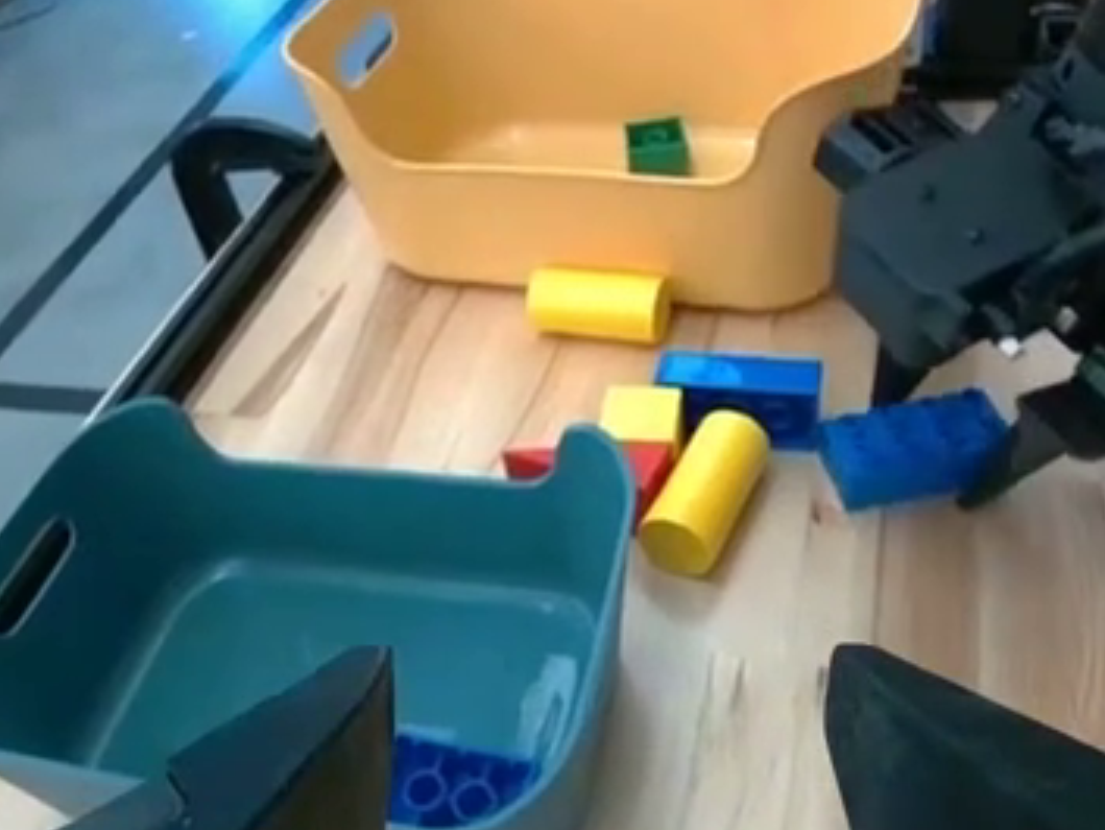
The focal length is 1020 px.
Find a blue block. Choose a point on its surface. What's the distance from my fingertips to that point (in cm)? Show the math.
Where the fingertips would meet: pixel (619, 693), depth ≈ 11.0 cm
Blue block: pixel (909, 449), depth ≈ 37.1 cm
Forward = object depth − fingertip depth = 37.1 − 11.0 = 26.1 cm
Right of the fingertips ≈ 13.1 cm
Down from the fingertips ≈ -4.4 cm
Total distance = √(forward² + right² + down²) = √(26.1² + 13.1² + (-4.4)²) = 29.5 cm
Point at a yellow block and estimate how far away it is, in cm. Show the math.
Pixel: (637, 408)
Edges: (602, 416), (680, 416)
Span in the image = 680 − 602 = 78 px
Physical span ≈ 3.1 cm
Distance from the camera = focal length × physical span / span in the image = 1020 × 3.1 / 78 = 40.5 cm
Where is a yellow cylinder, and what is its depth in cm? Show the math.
Pixel: (693, 512)
Edges: (667, 567), (744, 413)
Span in the image = √((744 − 667)² + (567 − 413)²) = 172 px
Physical span ≈ 6.7 cm
Distance from the camera = focal length × physical span / span in the image = 1020 × 6.7 / 172 = 39.7 cm
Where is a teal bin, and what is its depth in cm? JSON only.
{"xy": [186, 571], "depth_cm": 40.6}
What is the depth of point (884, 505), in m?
0.388
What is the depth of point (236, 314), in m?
0.537
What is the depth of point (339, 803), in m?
0.084
